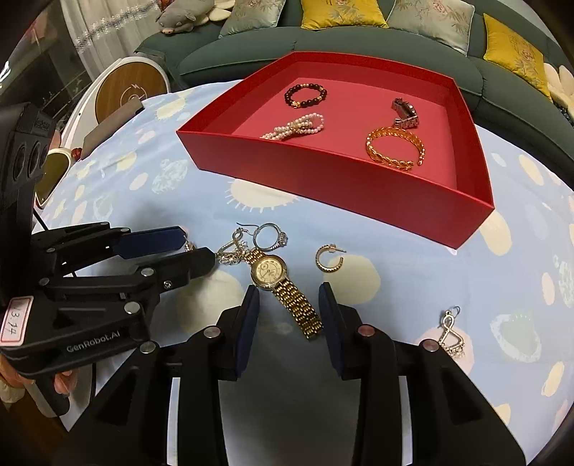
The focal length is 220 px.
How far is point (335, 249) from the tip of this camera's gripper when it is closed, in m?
0.04

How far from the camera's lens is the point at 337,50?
22.03 inches

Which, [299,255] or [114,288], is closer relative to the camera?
[114,288]

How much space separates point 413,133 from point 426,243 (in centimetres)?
13.2

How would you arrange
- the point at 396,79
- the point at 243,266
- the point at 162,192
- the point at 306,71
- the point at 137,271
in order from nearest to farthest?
the point at 137,271 < the point at 243,266 < the point at 162,192 < the point at 396,79 < the point at 306,71

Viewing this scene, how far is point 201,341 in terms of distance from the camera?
7.0 cm

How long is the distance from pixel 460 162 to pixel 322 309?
0.17m

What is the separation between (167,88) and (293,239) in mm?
1332

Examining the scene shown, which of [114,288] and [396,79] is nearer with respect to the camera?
[114,288]

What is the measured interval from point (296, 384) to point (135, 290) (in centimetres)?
9.5

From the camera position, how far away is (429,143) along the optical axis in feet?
0.58

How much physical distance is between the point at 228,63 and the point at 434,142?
3.179 ft

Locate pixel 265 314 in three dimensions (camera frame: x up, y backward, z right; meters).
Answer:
(-0.048, -0.123, -0.013)

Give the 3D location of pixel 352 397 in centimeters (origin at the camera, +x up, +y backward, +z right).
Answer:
(-8.9, -9.0, 3.5)

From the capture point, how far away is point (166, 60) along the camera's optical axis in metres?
0.82

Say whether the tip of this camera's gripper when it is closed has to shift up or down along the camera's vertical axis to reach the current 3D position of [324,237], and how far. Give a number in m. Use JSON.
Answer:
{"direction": "up", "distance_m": 0.033}

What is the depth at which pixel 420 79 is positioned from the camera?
20.2 centimetres

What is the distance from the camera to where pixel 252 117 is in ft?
0.79

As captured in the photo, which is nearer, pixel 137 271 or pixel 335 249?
pixel 137 271

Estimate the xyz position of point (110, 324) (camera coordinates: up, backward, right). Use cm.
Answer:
(-3.4, -5.7, -6.5)

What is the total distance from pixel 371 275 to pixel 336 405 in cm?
7.9

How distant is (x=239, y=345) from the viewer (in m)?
0.07

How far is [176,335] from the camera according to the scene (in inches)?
4.81

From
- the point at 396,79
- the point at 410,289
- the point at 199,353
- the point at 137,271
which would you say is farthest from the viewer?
the point at 396,79

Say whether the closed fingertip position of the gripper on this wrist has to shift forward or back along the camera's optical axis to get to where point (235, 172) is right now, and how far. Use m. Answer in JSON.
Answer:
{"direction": "forward", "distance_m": 0.050}

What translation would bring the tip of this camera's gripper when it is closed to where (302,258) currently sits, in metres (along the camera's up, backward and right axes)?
(0.020, -0.009, 0.009)

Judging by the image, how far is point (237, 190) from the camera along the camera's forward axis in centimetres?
17.8
